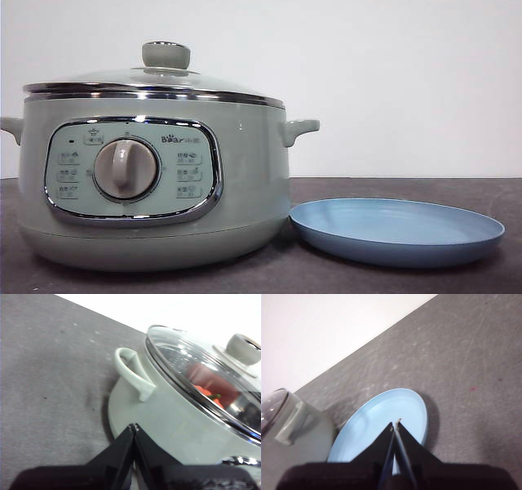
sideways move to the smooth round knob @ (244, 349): Right: 131 mm
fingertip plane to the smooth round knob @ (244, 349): 110 mm
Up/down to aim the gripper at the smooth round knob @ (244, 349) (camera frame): Up
